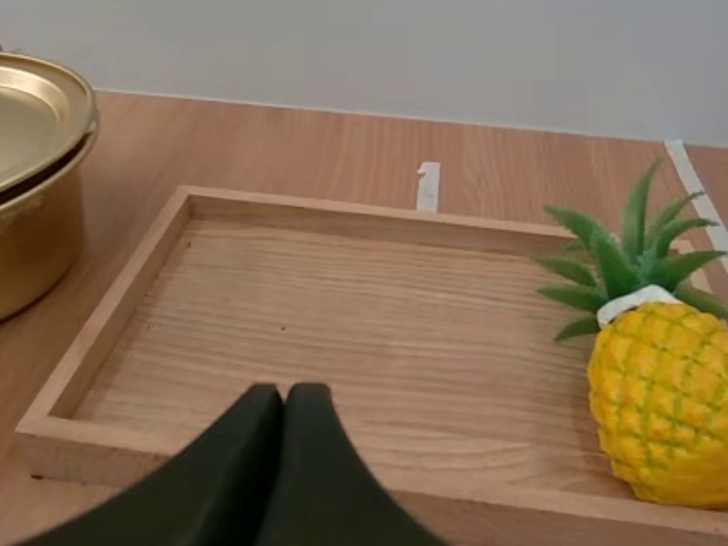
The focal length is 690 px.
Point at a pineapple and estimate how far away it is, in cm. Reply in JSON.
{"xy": [688, 407], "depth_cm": 20.4}
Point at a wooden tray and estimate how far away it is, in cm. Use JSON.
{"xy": [409, 310], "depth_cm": 31.0}
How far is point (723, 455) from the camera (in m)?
0.20
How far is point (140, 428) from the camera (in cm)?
25.1
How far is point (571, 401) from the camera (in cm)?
27.0
